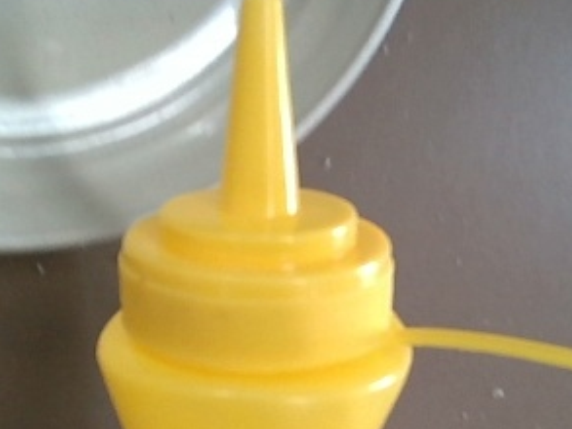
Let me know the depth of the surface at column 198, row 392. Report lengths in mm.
92 mm.
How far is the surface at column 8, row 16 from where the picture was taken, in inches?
6.8 in.
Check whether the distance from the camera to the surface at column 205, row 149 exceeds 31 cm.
No.
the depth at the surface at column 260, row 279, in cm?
9.2 cm.
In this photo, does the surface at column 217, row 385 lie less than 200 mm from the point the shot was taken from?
Yes.
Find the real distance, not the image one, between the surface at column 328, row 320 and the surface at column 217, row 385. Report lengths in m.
0.016 m.
